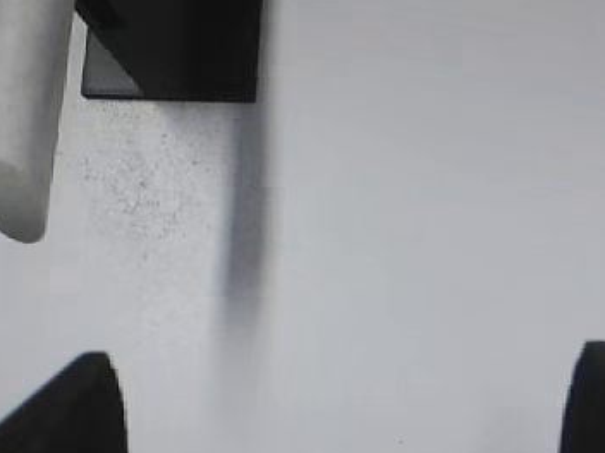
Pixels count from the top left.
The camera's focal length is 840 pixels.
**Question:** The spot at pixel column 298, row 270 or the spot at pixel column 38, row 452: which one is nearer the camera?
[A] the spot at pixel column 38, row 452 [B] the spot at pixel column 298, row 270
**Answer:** A

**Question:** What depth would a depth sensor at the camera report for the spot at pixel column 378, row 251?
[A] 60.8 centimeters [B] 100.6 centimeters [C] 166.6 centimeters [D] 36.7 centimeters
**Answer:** D

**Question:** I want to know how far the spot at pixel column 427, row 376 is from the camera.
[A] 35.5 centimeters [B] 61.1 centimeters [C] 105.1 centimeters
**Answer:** A

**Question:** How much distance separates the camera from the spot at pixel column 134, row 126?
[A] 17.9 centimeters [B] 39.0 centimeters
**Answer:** B

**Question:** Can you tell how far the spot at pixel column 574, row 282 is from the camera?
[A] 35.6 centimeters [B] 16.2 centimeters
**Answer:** A

